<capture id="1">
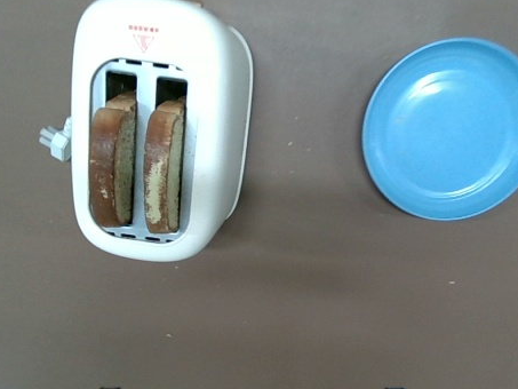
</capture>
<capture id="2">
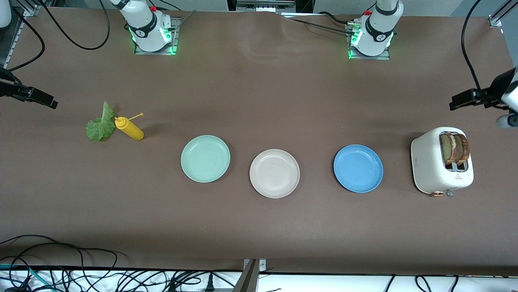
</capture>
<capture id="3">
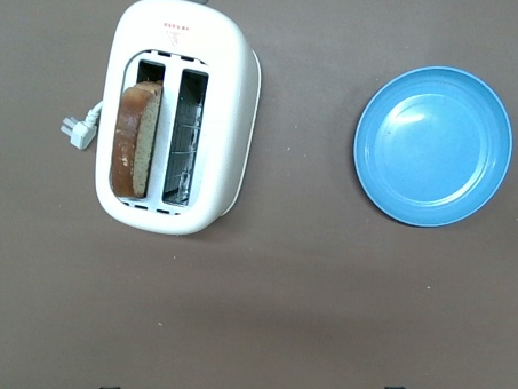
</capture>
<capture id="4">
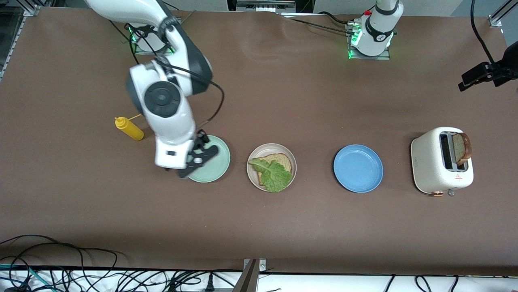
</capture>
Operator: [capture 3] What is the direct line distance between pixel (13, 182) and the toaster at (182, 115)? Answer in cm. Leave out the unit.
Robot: 30.8
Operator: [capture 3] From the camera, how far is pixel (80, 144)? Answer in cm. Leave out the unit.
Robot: 58.3
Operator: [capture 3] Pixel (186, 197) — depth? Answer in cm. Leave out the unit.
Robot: 45.9
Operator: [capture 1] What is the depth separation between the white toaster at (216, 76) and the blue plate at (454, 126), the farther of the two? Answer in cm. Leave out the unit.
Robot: 13.2
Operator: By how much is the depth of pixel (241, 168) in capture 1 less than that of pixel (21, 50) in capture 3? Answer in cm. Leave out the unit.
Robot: 8.6
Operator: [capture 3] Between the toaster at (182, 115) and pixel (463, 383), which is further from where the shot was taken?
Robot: pixel (463, 383)
